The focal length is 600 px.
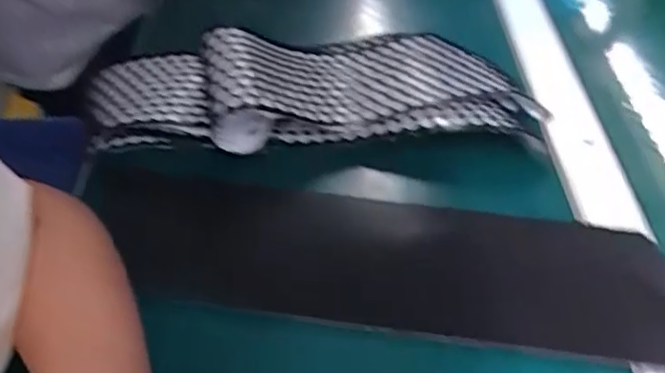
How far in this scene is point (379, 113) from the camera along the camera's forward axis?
452 millimetres

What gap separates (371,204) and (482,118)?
108mm

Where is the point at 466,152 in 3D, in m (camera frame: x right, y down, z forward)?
(0.093, -0.023, 0.415)

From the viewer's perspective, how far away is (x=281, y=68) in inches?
18.40

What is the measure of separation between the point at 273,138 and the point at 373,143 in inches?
2.99

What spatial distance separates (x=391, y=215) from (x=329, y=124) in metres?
0.085

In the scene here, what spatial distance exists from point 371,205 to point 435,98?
0.327 feet

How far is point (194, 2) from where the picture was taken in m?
0.726

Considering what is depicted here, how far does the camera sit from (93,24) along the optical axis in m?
0.812

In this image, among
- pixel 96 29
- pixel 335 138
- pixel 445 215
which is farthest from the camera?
pixel 96 29

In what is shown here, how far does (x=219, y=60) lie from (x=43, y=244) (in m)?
0.210

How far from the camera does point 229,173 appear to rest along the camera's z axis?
44.5 cm

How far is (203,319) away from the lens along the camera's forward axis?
354 mm

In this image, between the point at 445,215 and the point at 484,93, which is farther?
the point at 484,93

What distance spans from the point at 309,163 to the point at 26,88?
0.616 m

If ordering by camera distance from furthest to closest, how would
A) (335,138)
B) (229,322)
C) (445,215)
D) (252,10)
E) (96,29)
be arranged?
1. (96,29)
2. (252,10)
3. (335,138)
4. (445,215)
5. (229,322)

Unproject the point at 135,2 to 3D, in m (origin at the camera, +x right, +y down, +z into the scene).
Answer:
(-0.249, -0.233, 0.759)

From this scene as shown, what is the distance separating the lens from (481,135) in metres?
0.416

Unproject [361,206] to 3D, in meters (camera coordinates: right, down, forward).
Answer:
(0.020, 0.014, 0.415)

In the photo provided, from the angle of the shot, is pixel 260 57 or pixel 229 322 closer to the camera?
pixel 229 322

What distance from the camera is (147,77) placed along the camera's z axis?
1.609 ft

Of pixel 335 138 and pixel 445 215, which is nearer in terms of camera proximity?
pixel 445 215

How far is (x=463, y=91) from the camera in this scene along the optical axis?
17.80 inches
